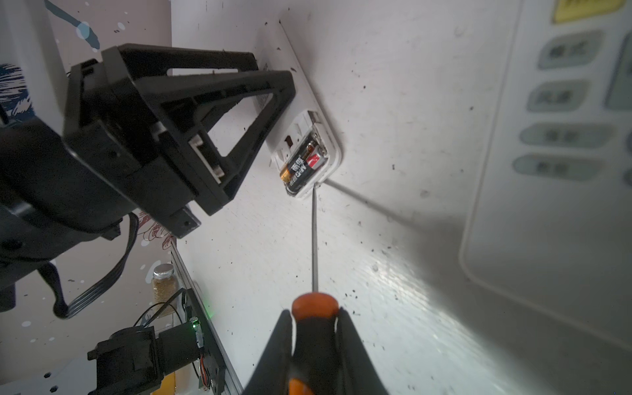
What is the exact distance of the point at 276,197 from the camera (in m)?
0.20

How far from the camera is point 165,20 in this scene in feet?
1.64

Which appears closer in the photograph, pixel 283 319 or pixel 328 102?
pixel 283 319

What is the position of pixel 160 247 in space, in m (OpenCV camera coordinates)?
(-0.431, 0.137, 0.617)

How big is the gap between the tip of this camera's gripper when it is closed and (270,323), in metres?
0.15

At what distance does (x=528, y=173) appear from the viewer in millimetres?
64

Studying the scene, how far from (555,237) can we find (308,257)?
0.13 meters

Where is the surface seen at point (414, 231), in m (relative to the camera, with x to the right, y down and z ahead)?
(0.047, 0.017, 0.106)

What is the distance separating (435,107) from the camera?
3.69 inches

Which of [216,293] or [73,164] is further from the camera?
[216,293]

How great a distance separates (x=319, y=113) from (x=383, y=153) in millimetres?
53

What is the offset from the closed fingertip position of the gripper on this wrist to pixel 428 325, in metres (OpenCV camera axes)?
(0.054, 0.007, 0.010)

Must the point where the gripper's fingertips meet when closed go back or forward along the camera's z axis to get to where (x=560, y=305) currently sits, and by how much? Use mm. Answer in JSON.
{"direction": "back", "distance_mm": 33}

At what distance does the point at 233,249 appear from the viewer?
28.1 centimetres

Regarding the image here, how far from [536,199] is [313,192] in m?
0.12

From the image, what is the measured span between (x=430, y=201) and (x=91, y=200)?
163mm

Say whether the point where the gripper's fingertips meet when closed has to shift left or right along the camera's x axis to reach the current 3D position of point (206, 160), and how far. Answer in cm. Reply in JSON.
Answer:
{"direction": "left", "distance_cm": 5.9}

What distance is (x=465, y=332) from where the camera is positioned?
9.3cm

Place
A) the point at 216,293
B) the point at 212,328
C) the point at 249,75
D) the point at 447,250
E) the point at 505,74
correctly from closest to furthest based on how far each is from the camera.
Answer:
the point at 505,74 → the point at 447,250 → the point at 249,75 → the point at 216,293 → the point at 212,328

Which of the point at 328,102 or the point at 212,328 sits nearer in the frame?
the point at 328,102

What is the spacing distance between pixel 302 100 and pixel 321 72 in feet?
0.07

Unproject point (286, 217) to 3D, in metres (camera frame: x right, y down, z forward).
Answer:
(-0.024, 0.018, 0.187)

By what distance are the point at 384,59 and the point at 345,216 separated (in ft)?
0.27

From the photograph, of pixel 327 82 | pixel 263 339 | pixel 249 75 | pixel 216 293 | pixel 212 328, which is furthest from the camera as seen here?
pixel 212 328

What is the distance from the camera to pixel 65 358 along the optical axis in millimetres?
543

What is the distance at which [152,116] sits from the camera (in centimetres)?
10.2

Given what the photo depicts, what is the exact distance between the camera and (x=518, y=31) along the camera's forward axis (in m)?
0.06
